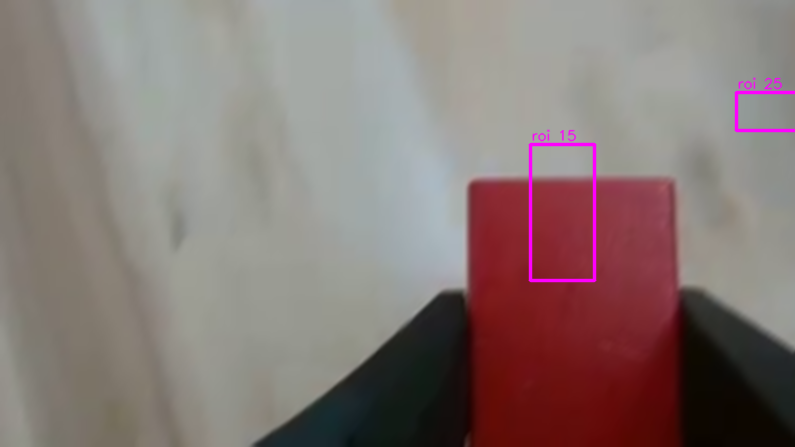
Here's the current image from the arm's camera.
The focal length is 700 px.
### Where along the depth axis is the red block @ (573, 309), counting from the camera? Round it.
4 in.

